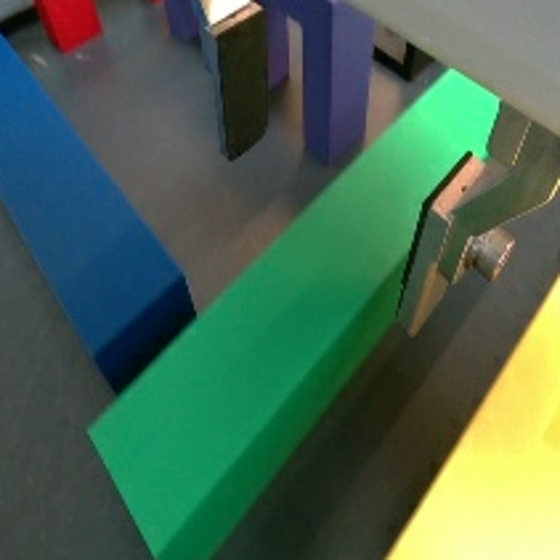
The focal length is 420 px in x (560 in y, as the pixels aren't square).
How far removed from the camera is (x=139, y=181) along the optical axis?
0.23 metres

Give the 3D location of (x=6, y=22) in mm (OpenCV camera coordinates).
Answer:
(-194, -137, 303)

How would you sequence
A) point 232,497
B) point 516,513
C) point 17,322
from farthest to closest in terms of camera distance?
point 17,322 → point 232,497 → point 516,513

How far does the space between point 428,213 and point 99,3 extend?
30.7 cm

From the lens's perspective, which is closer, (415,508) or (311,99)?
(415,508)

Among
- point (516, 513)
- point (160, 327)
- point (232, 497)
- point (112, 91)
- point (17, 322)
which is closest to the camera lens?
point (516, 513)

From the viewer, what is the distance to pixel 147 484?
11.5cm

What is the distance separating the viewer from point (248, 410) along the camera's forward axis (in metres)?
0.12

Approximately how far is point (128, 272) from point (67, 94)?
16.6 centimetres

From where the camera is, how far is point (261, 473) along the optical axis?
138mm

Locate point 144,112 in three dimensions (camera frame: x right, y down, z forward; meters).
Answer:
(-0.081, -0.075, 0.254)

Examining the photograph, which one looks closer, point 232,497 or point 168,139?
point 232,497

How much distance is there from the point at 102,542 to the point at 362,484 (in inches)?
3.61

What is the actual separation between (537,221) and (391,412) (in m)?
0.11

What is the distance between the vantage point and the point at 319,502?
5.66 inches

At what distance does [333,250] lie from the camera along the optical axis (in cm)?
15.0

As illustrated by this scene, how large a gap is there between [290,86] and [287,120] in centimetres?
2.5

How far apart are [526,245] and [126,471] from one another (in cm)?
18.3

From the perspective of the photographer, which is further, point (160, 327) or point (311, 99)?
point (311, 99)

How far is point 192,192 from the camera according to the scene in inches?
8.65

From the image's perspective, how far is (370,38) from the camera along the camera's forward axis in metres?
0.20

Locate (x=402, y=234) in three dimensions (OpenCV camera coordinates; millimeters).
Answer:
(45, -12, 151)

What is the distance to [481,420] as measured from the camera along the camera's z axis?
0.10 meters
